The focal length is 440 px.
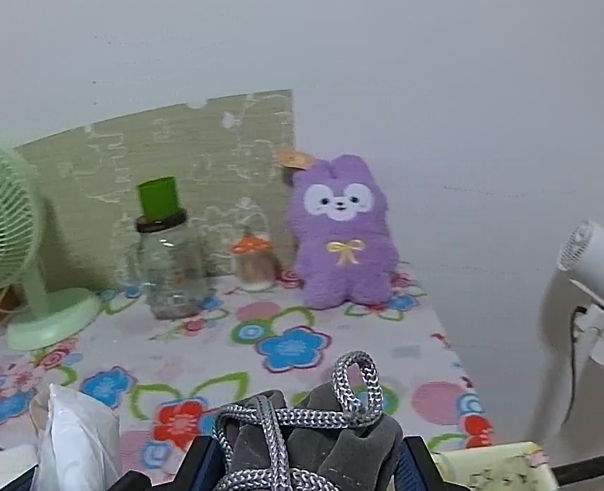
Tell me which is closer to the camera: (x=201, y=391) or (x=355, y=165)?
(x=201, y=391)

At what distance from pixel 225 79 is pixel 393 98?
250mm

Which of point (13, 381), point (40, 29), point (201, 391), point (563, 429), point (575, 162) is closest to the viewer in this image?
point (201, 391)

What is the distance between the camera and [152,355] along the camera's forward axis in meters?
0.501

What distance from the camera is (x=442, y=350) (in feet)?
1.499

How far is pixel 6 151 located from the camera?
1.453 ft

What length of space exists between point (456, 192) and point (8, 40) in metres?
0.799

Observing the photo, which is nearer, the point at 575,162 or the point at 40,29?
the point at 40,29

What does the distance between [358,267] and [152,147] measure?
370mm

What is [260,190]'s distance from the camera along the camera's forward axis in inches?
26.72

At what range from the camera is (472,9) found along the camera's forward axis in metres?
0.579

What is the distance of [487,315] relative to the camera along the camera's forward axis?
29.52 inches

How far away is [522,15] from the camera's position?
57.6 centimetres

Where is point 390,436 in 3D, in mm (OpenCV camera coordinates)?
(24, 49, 105)

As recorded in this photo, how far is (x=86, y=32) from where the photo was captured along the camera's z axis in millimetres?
582

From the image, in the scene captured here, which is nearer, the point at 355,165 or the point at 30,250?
the point at 30,250

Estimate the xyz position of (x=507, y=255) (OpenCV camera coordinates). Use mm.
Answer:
(360, 4, 711)

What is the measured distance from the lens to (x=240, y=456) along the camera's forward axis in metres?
0.097

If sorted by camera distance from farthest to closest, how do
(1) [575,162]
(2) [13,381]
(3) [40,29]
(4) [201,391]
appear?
(1) [575,162], (3) [40,29], (2) [13,381], (4) [201,391]

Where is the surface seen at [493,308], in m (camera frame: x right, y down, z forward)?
(0.352, 0.104, 0.745)

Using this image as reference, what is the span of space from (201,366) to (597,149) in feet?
2.413

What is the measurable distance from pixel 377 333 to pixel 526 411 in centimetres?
58.4

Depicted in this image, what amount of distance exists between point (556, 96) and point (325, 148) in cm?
40.3
